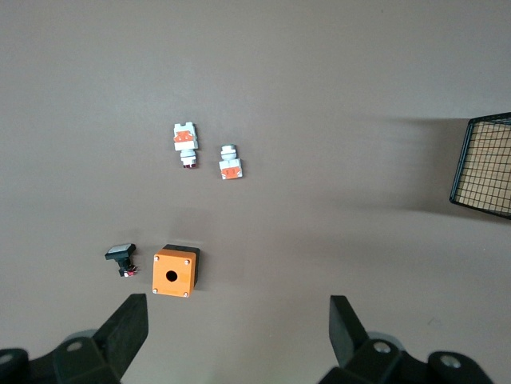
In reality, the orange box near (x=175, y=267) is eight centimetres wide.
